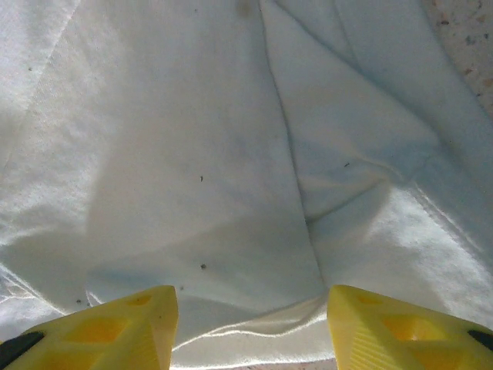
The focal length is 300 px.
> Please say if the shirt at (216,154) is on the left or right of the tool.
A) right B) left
B
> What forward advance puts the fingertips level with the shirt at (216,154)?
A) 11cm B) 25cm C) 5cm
C
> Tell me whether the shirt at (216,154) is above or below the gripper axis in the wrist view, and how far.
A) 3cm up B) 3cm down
A
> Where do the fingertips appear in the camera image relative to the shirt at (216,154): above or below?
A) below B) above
A
